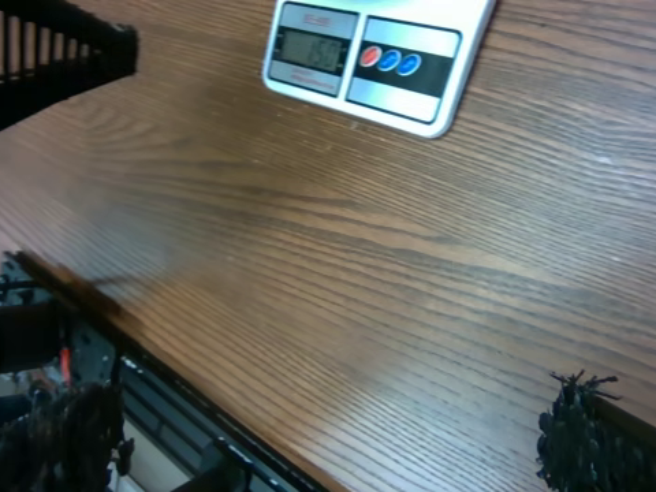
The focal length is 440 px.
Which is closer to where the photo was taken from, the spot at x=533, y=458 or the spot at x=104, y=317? The spot at x=533, y=458.
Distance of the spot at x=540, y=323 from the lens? Roughly 0.252 meters.
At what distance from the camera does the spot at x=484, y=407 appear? Roughly 0.268 meters.
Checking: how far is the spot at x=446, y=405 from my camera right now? Roughly 0.280 meters.
